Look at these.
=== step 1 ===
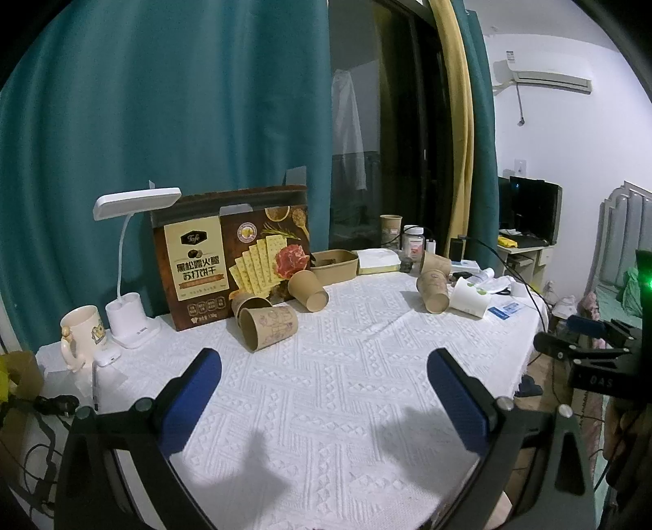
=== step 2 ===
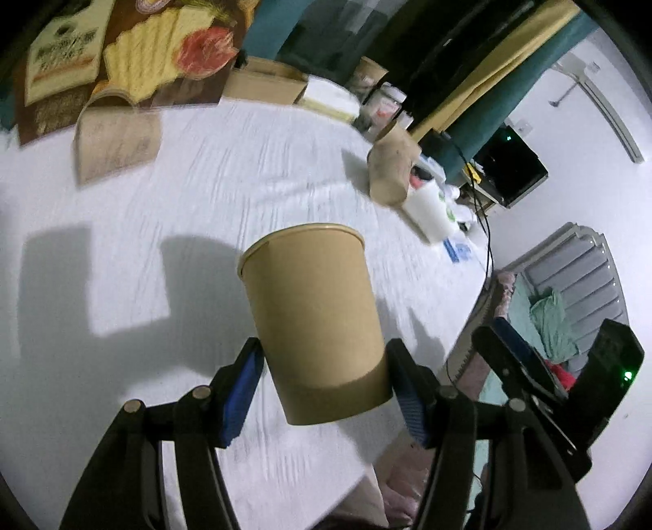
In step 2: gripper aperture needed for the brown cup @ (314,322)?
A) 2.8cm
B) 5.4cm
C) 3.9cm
B

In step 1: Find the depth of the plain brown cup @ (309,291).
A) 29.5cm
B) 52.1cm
B

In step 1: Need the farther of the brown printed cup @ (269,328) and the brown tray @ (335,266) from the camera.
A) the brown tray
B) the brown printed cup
A

